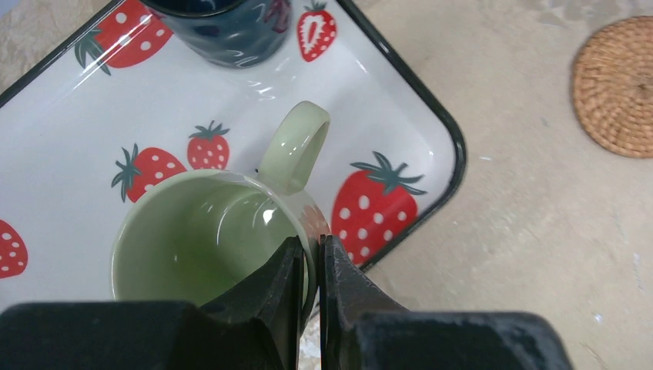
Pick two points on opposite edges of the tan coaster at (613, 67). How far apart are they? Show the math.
True size ≈ 9.6 cm
Edge pixels: (612, 24), (612, 151)
Apparent size = 151 - 24 = 127 px
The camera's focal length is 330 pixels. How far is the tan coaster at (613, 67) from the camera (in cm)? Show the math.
Distance = focal length * true size / apparent size = 330 * 9.6 / 127 = 24.9 cm
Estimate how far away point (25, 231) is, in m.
0.248
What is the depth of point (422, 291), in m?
0.254
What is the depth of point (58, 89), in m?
0.246
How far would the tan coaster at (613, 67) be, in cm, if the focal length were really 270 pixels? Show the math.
Distance = focal length * true size / apparent size = 270 * 9.6 / 127 = 20.4 cm
